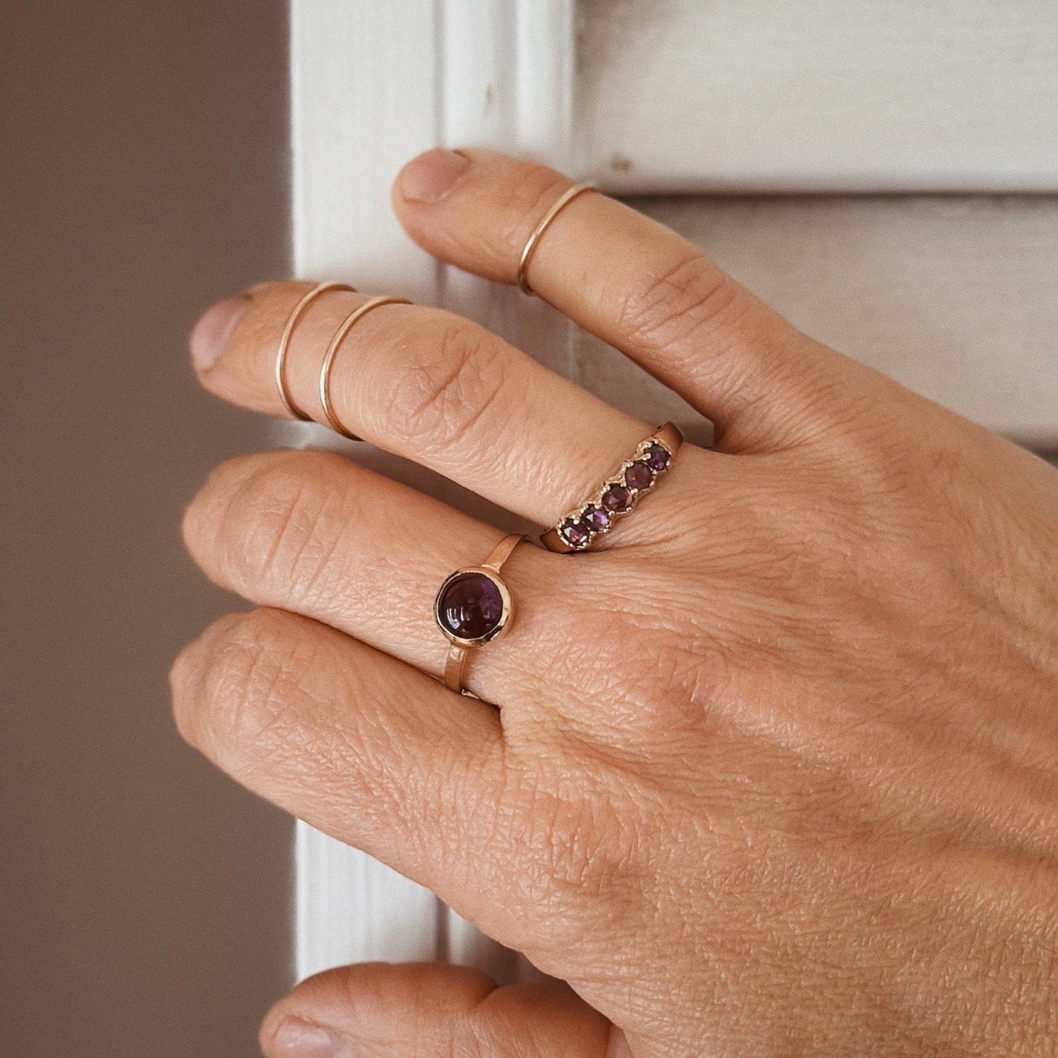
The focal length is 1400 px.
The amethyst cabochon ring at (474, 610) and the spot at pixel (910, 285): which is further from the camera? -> The spot at pixel (910, 285).
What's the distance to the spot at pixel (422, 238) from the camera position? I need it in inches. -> 7.0 inches.
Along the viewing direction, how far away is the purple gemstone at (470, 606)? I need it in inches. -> 6.4 inches.
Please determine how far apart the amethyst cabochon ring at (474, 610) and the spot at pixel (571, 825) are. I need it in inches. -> 1.1 inches.
